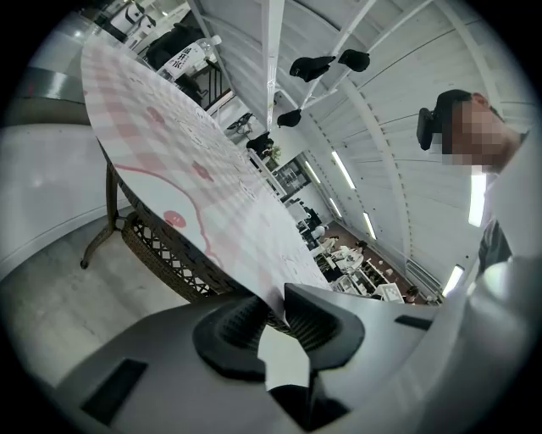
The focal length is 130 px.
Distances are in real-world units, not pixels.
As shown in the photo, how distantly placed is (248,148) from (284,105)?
401.8 cm

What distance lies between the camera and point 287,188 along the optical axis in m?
4.484

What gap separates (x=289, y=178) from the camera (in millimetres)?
4391

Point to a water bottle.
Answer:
(187, 58)

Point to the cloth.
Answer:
(185, 161)

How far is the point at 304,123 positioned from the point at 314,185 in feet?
6.976

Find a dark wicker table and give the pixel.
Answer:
(157, 249)

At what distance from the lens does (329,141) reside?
10.598 feet

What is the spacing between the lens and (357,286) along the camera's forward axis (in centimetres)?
324.1

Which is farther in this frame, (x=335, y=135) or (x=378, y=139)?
(x=335, y=135)

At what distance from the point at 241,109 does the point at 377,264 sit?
16.908 ft

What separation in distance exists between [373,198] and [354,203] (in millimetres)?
909

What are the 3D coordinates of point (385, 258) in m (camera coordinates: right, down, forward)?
(3.787, 1.355, 3.351)

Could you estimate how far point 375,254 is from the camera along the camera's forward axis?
3687 mm

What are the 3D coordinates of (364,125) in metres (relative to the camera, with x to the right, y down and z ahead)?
(1.776, -1.795, 1.827)

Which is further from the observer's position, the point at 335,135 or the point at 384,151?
the point at 335,135

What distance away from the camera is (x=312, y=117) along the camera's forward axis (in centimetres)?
304.7

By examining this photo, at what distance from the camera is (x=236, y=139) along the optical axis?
12.508 feet

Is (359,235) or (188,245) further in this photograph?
(359,235)

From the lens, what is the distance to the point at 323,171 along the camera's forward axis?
13.913 ft
